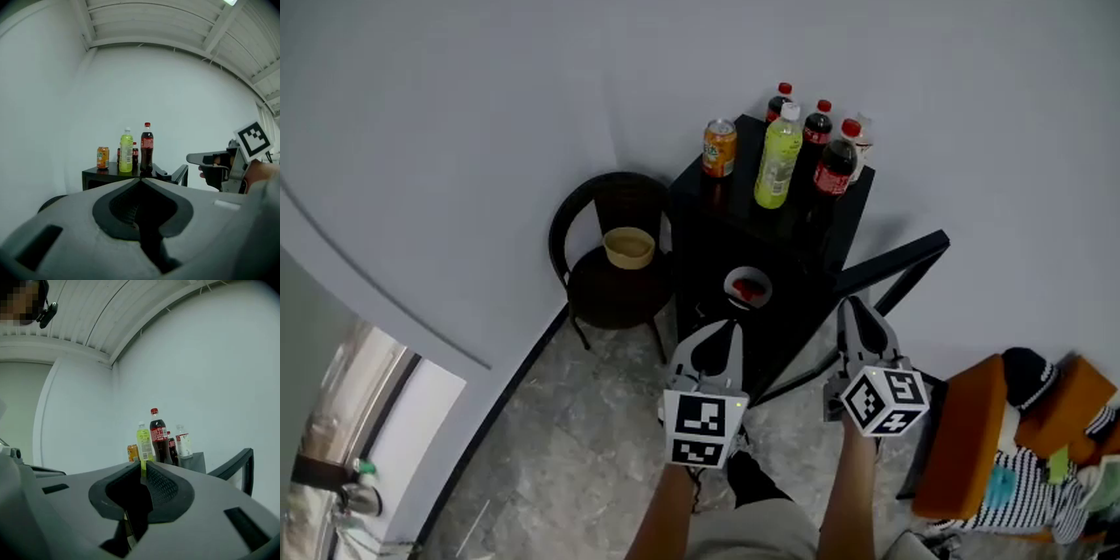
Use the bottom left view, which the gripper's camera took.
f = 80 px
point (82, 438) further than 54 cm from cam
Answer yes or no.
yes
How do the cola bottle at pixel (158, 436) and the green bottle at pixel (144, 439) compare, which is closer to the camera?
the cola bottle
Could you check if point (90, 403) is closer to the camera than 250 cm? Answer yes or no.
yes
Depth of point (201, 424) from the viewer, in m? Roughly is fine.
~0.45 m
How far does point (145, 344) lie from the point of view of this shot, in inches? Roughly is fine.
~35 in
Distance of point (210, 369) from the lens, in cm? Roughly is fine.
~40 cm
